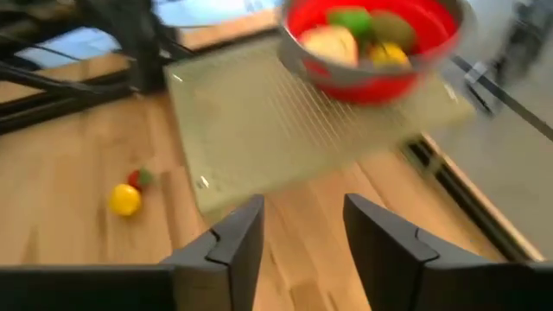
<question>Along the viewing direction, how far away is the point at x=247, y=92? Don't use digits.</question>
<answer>Thirty-four centimetres</answer>
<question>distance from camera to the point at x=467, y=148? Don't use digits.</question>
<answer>One hundred forty-two centimetres</answer>
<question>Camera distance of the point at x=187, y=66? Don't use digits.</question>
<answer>Thirty-eight centimetres</answer>
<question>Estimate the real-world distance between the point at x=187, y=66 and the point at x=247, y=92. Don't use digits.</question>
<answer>Ten centimetres</answer>
